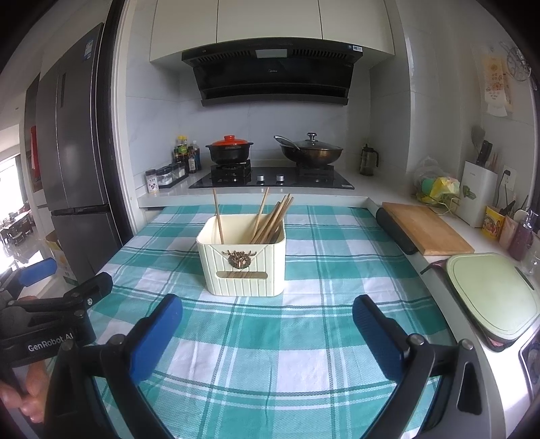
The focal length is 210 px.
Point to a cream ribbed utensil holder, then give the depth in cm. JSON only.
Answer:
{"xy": [243, 263], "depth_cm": 36.1}

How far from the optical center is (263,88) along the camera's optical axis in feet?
3.210

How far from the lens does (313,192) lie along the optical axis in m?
0.797

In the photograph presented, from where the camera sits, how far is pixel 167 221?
2.410 ft

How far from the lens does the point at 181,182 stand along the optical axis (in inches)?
40.74

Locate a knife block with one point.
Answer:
(477, 192)

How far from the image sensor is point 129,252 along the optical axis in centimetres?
54.4

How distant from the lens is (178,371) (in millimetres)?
249

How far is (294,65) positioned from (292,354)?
1229 mm

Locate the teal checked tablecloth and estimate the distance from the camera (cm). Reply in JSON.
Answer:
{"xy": [321, 270], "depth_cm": 47.2}

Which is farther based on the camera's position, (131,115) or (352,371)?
(131,115)

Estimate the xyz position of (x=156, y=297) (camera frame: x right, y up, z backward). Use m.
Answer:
(-0.242, -0.140, -0.393)

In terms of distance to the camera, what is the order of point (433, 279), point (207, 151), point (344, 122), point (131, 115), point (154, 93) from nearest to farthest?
point (433, 279) → point (131, 115) → point (154, 93) → point (344, 122) → point (207, 151)

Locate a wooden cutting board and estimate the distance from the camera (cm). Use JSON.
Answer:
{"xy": [425, 228], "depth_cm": 47.2}

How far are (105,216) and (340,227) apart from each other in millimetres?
1090

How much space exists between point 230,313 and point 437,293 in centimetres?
43.6

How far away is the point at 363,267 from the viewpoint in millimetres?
466

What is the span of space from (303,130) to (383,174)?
0.558 meters

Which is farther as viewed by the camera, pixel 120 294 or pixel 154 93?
pixel 154 93

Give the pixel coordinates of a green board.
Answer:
(489, 293)

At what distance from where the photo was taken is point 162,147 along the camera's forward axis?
1018 mm

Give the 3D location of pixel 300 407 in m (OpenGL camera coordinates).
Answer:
(0.047, -0.236, -0.206)
